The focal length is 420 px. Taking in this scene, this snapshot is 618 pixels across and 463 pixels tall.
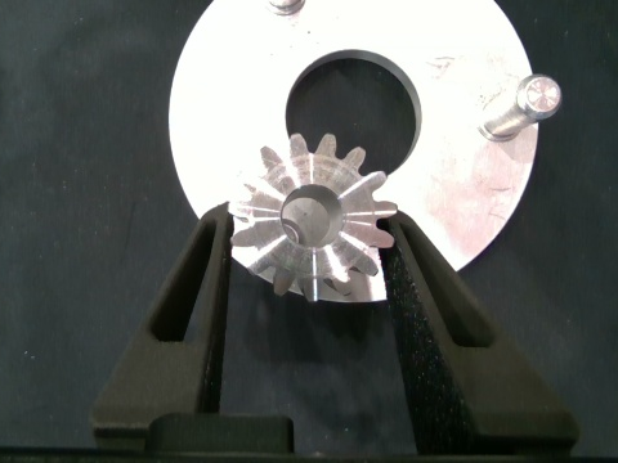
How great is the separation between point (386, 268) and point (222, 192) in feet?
0.223

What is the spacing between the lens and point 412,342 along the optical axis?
9.5cm

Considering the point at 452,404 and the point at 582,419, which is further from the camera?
the point at 582,419

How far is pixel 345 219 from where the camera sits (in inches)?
4.10

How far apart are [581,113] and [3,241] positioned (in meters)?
0.232

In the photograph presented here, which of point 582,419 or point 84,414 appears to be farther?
point 582,419

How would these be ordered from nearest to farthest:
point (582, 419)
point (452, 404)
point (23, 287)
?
point (452, 404), point (23, 287), point (582, 419)

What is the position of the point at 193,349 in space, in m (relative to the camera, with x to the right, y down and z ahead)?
(-0.021, 0.021, 0.072)

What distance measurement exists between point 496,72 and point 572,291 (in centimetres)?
9.0

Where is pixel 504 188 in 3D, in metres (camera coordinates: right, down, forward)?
(0.073, -0.016, 0.165)

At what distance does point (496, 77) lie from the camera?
0.164 metres

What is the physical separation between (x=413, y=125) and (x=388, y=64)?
25 mm

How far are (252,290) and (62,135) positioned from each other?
0.314 feet

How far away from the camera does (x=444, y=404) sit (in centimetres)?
7.8

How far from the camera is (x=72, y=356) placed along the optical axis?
0.502 ft

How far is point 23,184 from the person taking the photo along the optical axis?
15.2 cm

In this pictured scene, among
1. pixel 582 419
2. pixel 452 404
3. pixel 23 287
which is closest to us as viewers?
pixel 452 404

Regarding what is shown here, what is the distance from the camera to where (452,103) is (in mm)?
162

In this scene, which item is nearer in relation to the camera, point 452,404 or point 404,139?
point 452,404

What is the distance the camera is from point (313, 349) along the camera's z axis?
163 mm

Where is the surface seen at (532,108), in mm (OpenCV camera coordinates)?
(71, -39, 139)

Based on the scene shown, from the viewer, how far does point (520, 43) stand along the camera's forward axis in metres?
0.164

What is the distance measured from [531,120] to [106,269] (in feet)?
0.525
